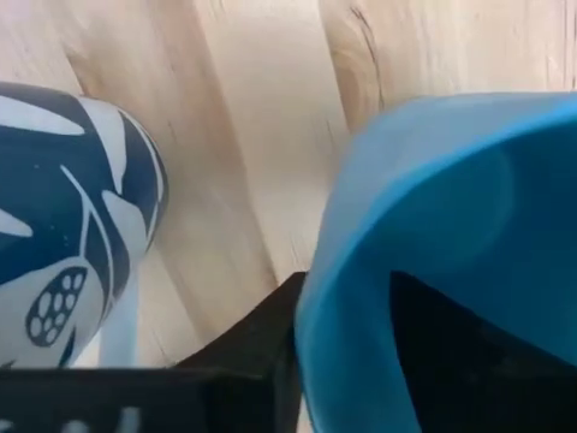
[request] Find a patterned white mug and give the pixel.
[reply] (33, 206)
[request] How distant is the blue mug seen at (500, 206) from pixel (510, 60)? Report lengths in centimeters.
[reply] 5.3cm
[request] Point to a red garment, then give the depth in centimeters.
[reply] I can't spot any red garment.
